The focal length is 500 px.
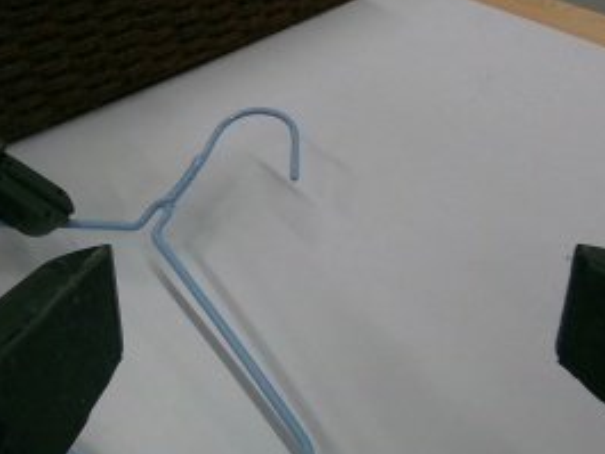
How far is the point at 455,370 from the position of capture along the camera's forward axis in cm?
20.9

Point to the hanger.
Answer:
(202, 295)

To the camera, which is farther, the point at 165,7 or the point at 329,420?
the point at 165,7

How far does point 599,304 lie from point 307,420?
0.451 ft

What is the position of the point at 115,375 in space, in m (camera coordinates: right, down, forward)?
(-0.083, 0.066, 0.216)

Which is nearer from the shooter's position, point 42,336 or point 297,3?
point 42,336

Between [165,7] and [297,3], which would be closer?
[165,7]

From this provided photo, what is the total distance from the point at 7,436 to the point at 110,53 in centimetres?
33.2

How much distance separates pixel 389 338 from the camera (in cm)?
22.1

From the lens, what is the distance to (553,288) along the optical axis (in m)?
0.234

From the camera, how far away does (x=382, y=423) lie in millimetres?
195

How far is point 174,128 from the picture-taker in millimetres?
339

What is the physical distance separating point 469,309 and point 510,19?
299mm

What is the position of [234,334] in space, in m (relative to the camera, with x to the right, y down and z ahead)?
(-0.031, 0.049, 0.224)

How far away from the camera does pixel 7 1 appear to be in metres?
0.292

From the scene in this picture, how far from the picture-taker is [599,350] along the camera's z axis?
0.088 metres

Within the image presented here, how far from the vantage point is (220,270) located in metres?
0.253

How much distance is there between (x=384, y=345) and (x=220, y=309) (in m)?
0.079
